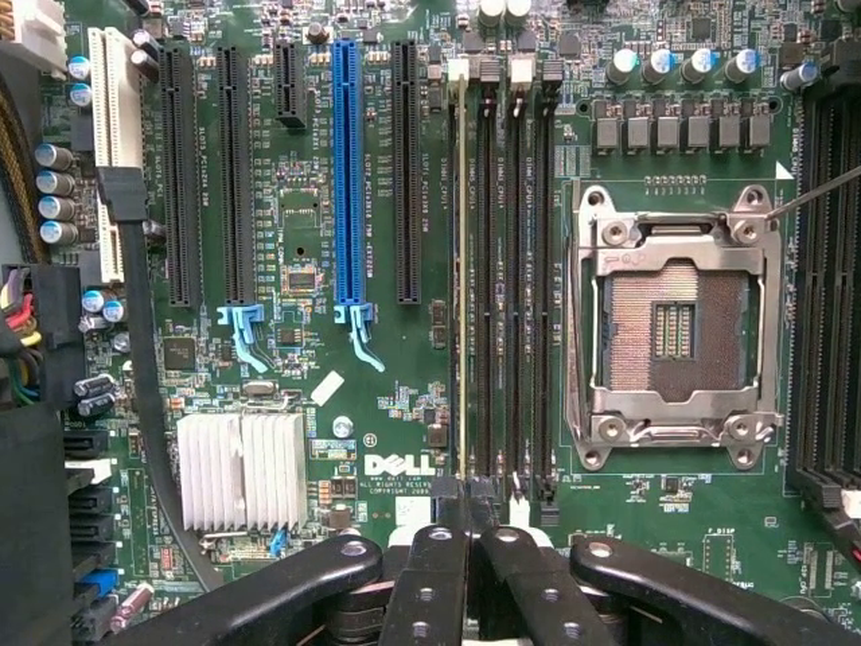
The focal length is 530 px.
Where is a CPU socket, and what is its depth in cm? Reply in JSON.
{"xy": [674, 299], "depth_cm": 19.0}
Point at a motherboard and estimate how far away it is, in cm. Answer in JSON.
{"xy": [464, 238], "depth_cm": 18.9}
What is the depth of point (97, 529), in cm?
20.1
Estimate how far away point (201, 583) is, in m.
0.193
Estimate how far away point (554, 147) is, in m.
0.190
